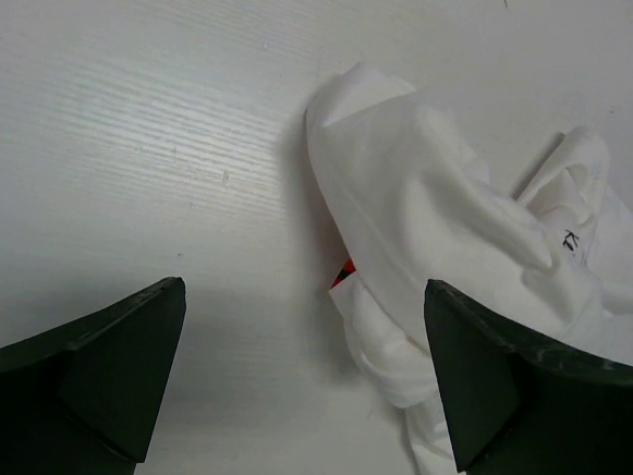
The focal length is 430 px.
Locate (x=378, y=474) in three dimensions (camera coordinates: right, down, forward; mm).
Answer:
(45, 171, 305)

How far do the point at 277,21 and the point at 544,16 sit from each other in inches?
9.14

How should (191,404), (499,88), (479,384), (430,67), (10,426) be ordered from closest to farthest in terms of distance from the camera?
(10,426), (479,384), (191,404), (430,67), (499,88)

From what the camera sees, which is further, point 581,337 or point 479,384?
point 581,337

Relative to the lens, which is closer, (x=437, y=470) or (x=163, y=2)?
(x=163, y=2)

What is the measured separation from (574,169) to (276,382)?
0.273m

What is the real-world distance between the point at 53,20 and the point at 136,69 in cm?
4.3

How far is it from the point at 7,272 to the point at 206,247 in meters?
0.100

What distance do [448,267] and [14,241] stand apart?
218 millimetres

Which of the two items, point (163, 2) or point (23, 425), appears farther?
point (163, 2)

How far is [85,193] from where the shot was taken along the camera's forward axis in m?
0.225

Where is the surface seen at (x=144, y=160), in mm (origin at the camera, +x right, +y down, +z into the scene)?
(-95, -42, 236)

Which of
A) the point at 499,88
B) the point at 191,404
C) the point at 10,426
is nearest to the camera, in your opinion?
the point at 10,426

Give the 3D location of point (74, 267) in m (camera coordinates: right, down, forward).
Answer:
(-0.128, 0.016, 0.225)

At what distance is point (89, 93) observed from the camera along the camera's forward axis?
0.735 feet

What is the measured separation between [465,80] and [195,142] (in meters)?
0.205

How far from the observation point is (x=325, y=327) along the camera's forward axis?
0.928 ft

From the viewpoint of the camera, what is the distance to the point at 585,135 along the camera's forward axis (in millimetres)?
341

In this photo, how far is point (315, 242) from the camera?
277 mm

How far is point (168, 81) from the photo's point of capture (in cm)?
23.9

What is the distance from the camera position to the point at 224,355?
25.8 cm

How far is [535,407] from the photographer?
72 mm

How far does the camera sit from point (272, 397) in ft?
0.890
